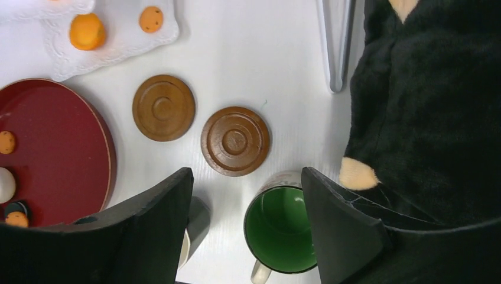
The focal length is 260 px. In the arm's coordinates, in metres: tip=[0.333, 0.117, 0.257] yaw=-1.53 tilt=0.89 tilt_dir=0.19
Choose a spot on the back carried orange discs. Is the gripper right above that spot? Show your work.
Back carried orange discs: at (87, 30)
Spot straight below the gripper: (277, 151)
Error right in the image ~ -0.308 m
Error up in the image ~ 0.198 m
Image right, in the arm's axes = (cos(yaw), sin(yaw)) = (cos(-1.53), sin(-1.53)) = (0.041, -0.999)
Image up, in the arm's axes = (-sin(yaw), cos(yaw)) = (0.999, 0.041)
Move = error right * image right + error up * image up = -0.308 * (0.041, -0.999) + 0.198 * (0.999, 0.041) = (0.185, 0.316) m
Target = tip + move = (0.333, 0.117) + (0.185, 0.316) = (0.518, 0.433) m
Length of the move = sqrt(0.185**2 + 0.316**2) = 0.366 m
Lined up (within 0.02 m)? 0.366 >= 0.02, so no
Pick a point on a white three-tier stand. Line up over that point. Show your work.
White three-tier stand: at (121, 44)
Spot straight below the gripper: (277, 151)
Error right in the image ~ -0.264 m
Error up in the image ~ 0.180 m
Image right, in the arm's axes = (cos(yaw), sin(yaw)) = (cos(-1.53), sin(-1.53)) = (0.041, -0.999)
Image up, in the arm's axes = (-sin(yaw), cos(yaw)) = (0.999, 0.041)
Move = error right * image right + error up * image up = -0.264 * (0.041, -0.999) + 0.180 * (0.999, 0.041) = (0.169, 0.271) m
Target = tip + move = (0.333, 0.117) + (0.169, 0.271) = (0.502, 0.388) m
Length of the move = sqrt(0.169**2 + 0.271**2) = 0.319 m
Lined up before moving (within 0.02 m)? 0.319 >= 0.02, so no
